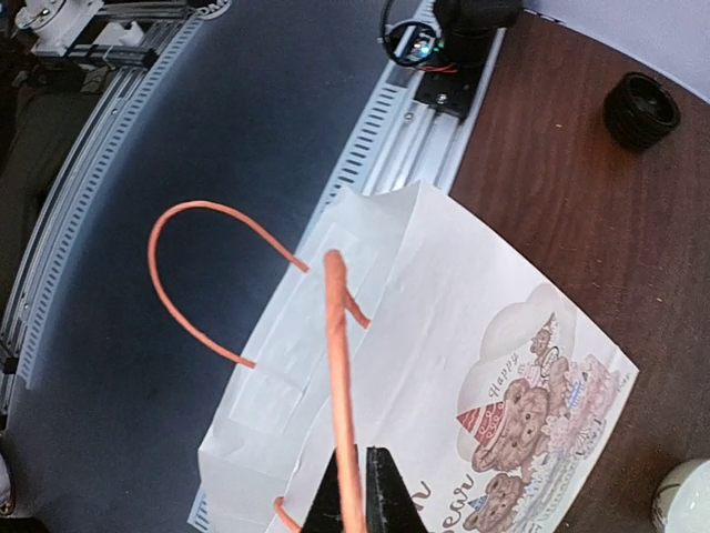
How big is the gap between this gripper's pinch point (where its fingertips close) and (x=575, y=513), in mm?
394

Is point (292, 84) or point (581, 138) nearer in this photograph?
point (581, 138)

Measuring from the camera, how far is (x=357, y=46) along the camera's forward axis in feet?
1.48

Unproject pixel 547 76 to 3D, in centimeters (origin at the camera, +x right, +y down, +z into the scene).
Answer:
(25.0, -25.1, 41.8)

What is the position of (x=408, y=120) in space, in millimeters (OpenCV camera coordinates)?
(57, -168, 418)

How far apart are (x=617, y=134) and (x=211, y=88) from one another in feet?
1.79

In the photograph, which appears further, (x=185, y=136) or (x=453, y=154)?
(x=185, y=136)

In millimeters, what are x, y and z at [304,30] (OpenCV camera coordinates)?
(-80, -334, 466)

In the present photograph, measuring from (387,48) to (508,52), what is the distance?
16.7 cm

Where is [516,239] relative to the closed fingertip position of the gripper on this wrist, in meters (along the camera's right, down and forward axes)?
(0.165, -0.081, 0.287)

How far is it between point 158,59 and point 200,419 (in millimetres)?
541

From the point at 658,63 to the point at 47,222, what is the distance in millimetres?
1043

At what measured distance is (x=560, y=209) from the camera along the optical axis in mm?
381

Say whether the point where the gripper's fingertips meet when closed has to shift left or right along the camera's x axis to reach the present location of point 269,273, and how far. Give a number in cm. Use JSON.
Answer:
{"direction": "left", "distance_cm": 10.0}

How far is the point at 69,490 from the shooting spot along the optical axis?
0.36 meters

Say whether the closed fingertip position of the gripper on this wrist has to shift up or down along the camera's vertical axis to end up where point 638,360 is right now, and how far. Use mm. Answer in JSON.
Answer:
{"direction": "down", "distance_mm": 55}

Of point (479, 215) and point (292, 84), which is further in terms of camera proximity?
point (292, 84)

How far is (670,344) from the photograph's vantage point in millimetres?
334

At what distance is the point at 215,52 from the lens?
0.48 metres

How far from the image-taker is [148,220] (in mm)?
426

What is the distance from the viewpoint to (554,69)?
0.42 metres

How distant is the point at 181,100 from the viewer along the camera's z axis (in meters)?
0.46

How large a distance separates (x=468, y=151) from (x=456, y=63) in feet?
0.40

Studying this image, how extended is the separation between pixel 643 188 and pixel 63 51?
1.02 meters

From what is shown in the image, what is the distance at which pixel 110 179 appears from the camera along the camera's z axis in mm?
449
